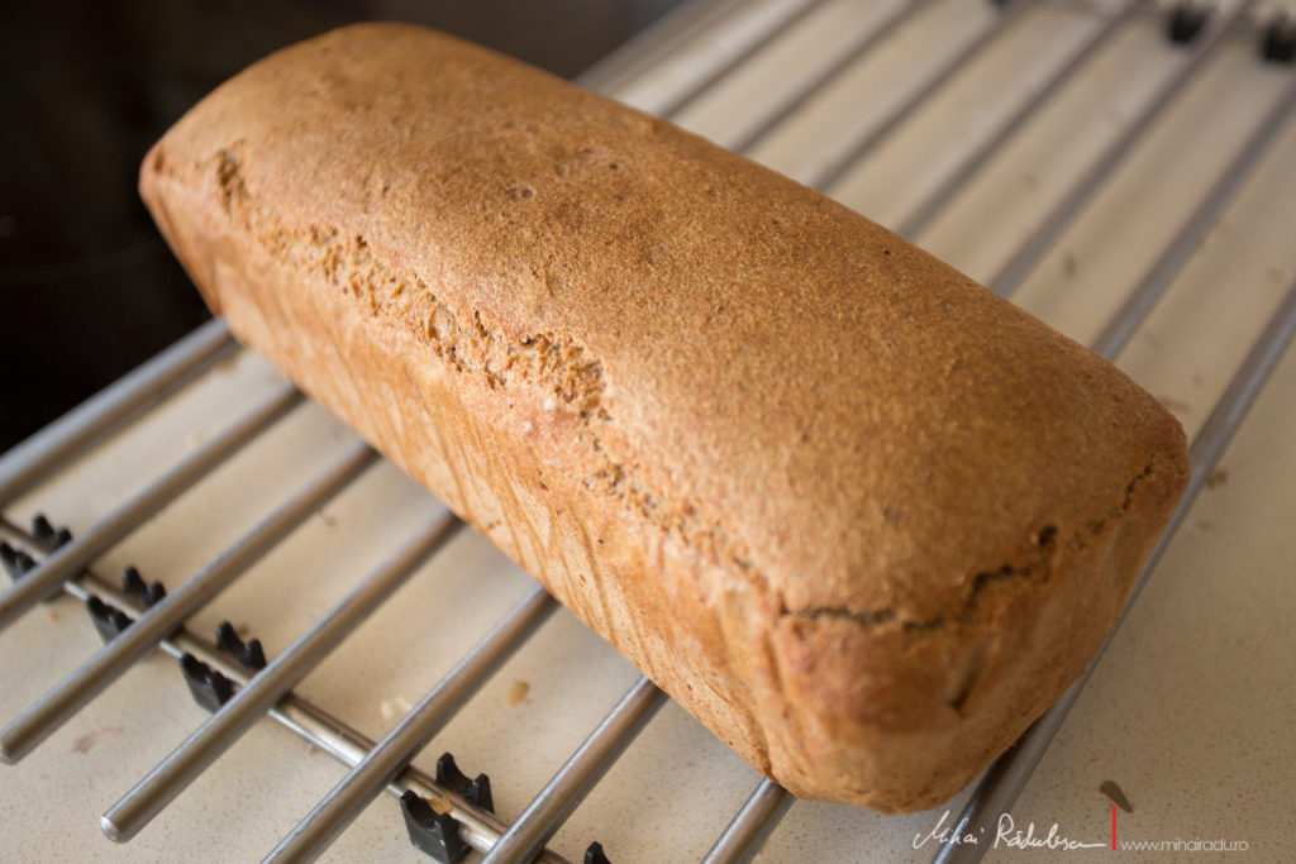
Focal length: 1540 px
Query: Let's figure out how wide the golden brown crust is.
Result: 110 millimetres.
